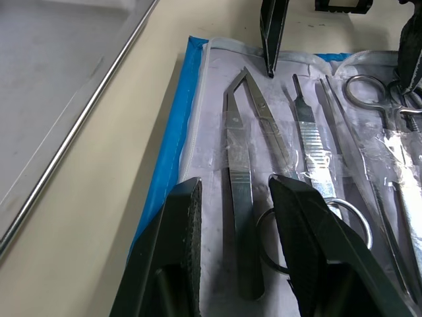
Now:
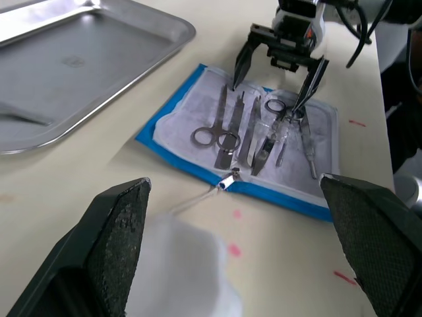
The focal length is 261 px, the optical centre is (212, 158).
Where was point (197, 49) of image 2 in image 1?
[178, 11]
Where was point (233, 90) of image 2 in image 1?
[272, 76]
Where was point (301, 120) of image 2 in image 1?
out of view
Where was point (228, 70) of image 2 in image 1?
[246, 38]
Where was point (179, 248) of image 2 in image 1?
out of view
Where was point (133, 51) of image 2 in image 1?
[68, 48]
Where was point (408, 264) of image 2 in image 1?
on the gripper
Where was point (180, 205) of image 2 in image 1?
out of view
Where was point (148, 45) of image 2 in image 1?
[92, 27]
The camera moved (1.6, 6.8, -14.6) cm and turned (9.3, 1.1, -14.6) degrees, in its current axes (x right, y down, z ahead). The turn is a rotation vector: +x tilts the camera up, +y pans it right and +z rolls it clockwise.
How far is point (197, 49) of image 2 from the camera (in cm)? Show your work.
Match in image 1: (178, 11)
Lens distortion: small
Corrected for the turn = (178, 11) rotated by (-9.3, -1.1, 14.6) degrees = (206, 58)
Parallax in x = 206 - 197 = 9 px, too small to triangulate
Depth by eye ≈ 36.7 cm
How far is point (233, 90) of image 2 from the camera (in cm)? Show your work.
Match in image 1: (272, 76)
Lens distortion: small
Corrected for the turn = (272, 76) rotated by (-9.3, -1.1, 14.6) degrees = (278, 137)
Parallax in y = 137 - 90 = 47 px
Pixels from centre = 137 - 158 = -21 px
Depth = (focal length × move down - pixels from centre × move ahead) / parallax = (261 × 6.8 - (-21) × (-14.6)) / 47 = (1774.8 - 306.6) / 47 = 1468.2 / 47 = 31.2 cm
